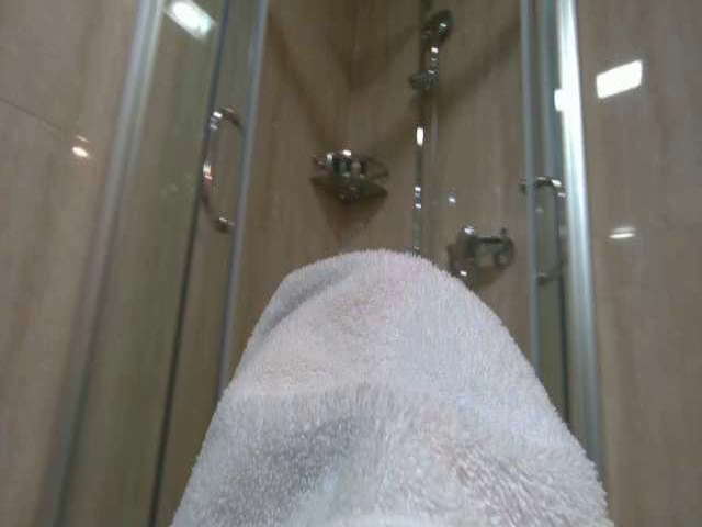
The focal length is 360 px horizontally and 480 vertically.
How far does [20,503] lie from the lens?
1.879 feet

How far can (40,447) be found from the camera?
0.590 m

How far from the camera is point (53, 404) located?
603 millimetres
